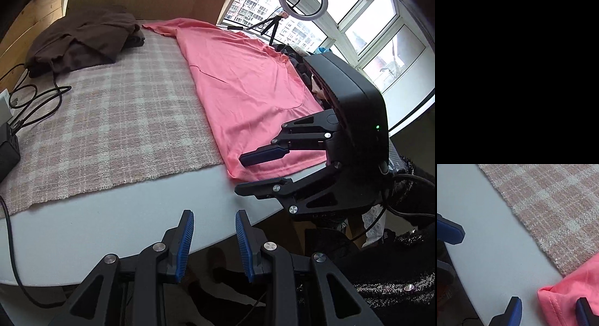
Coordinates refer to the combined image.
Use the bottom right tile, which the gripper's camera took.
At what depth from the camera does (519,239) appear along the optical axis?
189 millimetres

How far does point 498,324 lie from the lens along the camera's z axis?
0.096 meters

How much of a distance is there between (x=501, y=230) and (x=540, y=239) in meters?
0.050

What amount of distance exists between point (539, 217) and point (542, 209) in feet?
0.037

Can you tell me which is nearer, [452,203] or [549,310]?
[549,310]

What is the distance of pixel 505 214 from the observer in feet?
0.699

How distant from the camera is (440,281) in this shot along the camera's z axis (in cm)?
13.4

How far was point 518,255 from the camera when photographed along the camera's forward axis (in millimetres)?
181

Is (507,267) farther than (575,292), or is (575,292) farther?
(507,267)

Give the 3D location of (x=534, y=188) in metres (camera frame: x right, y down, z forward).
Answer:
(0.020, -0.075, 0.217)

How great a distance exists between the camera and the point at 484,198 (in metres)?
0.241

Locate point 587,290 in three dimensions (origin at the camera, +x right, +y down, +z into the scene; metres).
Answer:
(0.059, 0.039, 0.133)

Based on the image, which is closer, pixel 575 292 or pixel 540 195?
pixel 575 292

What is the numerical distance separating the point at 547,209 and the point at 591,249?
72 mm

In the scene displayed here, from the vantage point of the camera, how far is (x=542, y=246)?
6.95 inches

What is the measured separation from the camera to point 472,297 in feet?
0.586

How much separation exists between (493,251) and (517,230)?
0.036m

